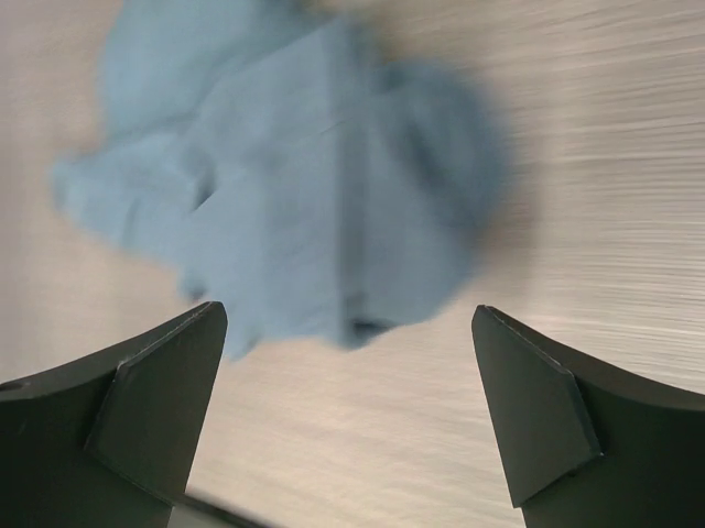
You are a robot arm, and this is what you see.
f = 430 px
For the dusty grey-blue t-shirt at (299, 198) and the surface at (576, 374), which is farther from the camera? the dusty grey-blue t-shirt at (299, 198)
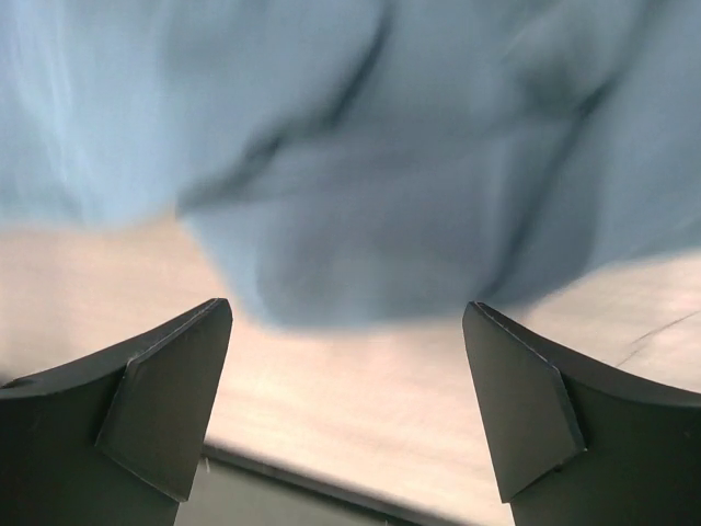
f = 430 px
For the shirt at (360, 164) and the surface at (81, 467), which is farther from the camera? the shirt at (360, 164)
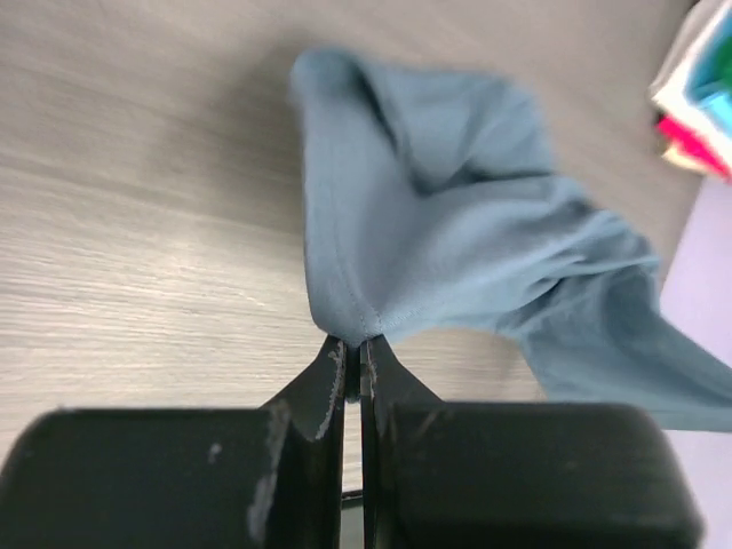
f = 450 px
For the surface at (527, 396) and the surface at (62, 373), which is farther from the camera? the surface at (527, 396)
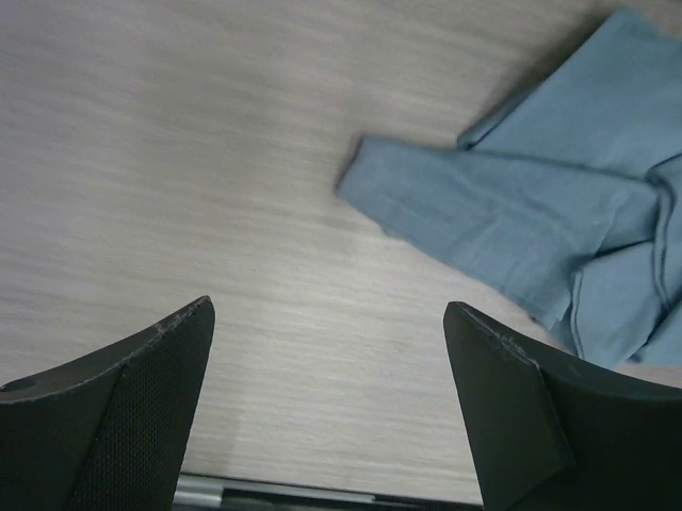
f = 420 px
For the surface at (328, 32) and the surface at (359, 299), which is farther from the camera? the surface at (359, 299)
